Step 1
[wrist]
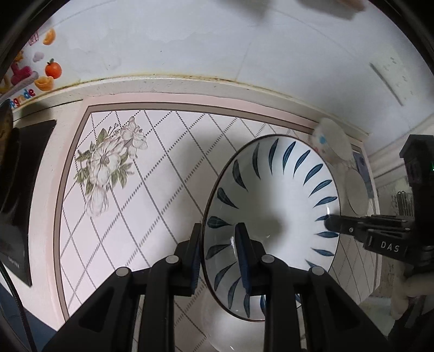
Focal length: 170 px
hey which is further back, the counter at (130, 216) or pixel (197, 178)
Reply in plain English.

Pixel (197, 178).

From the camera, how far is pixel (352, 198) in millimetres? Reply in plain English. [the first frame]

339 mm.

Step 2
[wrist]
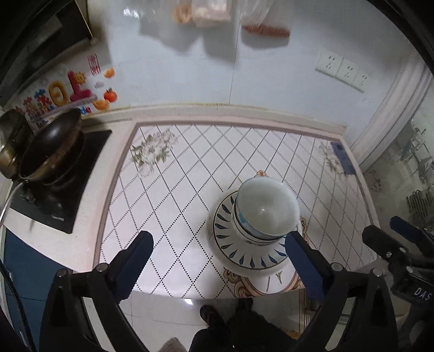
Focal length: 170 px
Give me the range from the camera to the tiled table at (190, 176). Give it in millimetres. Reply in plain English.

Roughly 427 mm from the viewpoint.

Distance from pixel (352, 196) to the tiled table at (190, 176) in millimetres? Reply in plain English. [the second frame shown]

I'd say 530 mm.

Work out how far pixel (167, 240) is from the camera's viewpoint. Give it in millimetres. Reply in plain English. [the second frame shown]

337 mm or so.

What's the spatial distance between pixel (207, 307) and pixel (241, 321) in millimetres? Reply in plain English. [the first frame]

It's about 68 mm.

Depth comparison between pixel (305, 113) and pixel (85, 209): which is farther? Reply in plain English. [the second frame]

It's pixel (305, 113).

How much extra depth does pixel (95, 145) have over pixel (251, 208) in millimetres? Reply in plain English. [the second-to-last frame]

Around 87 mm deeper.

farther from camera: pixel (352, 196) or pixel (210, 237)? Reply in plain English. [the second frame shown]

Pixel (352, 196) is the farther one.

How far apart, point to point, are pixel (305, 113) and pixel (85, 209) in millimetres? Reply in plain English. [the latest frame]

They're about 809 mm apart.

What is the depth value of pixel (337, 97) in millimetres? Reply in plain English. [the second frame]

Pixel (337, 97) sits about 444 mm away.

